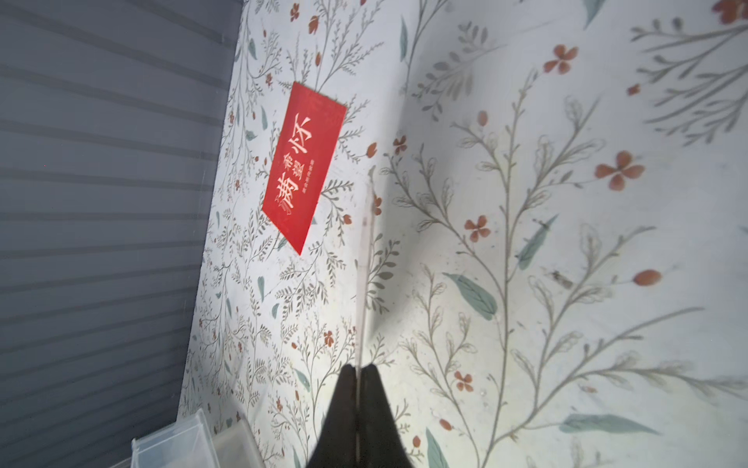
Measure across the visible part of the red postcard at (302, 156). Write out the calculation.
Actual size ≈ 14.1 cm
Opposite edges: (281, 232), (320, 94)
Size in the image = sqrt((320 - 281)^2 + (232 - 94)^2) = 143 px
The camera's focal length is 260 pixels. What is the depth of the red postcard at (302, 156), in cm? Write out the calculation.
Distance from the camera = focal length * actual size / size in the image = 260 * 14.1 / 143 = 25.6 cm
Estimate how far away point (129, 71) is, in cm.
33.6
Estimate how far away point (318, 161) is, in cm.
24.9
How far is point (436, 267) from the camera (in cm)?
17.0
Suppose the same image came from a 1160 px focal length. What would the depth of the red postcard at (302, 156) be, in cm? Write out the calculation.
Distance from the camera = focal length * actual size / size in the image = 1160 * 14.1 / 143 = 114.4 cm
